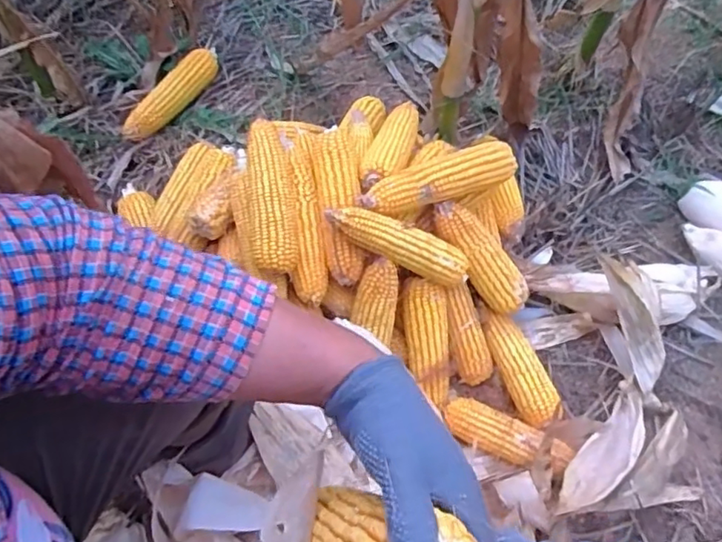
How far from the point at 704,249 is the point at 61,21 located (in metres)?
1.237

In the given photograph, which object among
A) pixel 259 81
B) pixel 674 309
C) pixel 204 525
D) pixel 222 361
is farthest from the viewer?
pixel 259 81

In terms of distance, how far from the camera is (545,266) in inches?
33.93

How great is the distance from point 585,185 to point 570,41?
33.5 centimetres

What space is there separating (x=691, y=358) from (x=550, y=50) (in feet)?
2.060

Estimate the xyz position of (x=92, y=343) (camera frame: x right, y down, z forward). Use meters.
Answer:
(-0.149, 0.040, 0.336)

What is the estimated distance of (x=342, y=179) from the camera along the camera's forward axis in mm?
753

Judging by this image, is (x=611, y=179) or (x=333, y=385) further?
(x=611, y=179)

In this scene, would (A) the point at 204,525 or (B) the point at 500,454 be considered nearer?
(A) the point at 204,525

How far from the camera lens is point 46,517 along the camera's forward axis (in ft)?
1.276

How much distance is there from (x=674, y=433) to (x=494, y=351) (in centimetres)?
25.8

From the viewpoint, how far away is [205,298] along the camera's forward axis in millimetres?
349

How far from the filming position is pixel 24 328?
1.019 feet

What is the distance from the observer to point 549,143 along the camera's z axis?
0.957 meters

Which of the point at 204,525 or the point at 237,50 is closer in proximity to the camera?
the point at 204,525

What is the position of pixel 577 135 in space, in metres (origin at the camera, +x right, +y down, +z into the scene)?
(0.407, -0.255, 1.041)

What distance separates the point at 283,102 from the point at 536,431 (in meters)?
0.697

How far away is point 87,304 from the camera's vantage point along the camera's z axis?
13.02 inches

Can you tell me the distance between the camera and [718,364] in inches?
33.95

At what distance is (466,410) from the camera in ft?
2.629

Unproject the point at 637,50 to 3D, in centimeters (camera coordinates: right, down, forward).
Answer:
(43.4, -34.6, 85.7)

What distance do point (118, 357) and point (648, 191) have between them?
3.102 ft

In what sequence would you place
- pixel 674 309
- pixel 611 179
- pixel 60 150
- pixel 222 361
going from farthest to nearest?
pixel 611 179 > pixel 674 309 > pixel 60 150 > pixel 222 361
